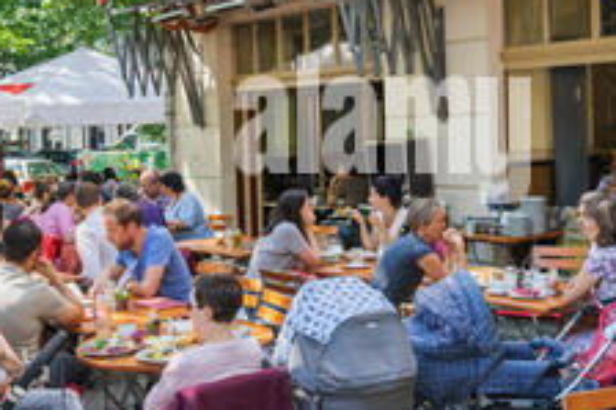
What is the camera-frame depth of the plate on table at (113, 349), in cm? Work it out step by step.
Opposite edges: (80, 350), (138, 346)
True span across the line of sight ≈ 34.8 cm
Span in pixels = √((138 − 80)² + (350 − 346)²) = 58 px
Focal length ≈ 890 px
Distance = focal length × true span ÷ span in pixels = 890 × 34.8 ÷ 58 = 534.0 cm
